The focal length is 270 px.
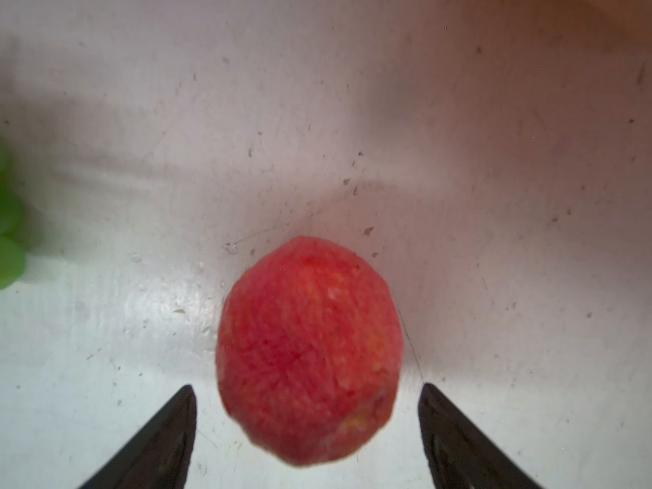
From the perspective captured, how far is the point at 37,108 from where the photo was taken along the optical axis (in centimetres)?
9.2

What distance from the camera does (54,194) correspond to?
9.8cm

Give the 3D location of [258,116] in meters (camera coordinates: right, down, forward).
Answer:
(-0.026, -0.045, 0.102)

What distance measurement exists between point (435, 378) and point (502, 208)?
7.8 centimetres

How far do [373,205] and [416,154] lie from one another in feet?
0.082

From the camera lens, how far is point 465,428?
75 millimetres

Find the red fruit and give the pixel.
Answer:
[309,351]

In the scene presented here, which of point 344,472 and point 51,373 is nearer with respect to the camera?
point 51,373

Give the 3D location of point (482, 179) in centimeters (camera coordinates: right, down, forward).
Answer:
(6.4, -2.5, 11.7)

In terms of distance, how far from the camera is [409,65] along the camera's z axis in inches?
4.15

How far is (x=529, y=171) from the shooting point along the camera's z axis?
118mm

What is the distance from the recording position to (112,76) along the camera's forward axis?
94 millimetres

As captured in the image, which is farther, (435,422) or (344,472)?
(344,472)

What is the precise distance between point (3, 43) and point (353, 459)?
21.3 centimetres

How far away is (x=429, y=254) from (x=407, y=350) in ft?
0.141

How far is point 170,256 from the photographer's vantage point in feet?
0.356

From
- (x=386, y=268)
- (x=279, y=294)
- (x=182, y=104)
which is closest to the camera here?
(x=279, y=294)

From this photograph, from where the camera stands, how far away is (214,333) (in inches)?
4.63
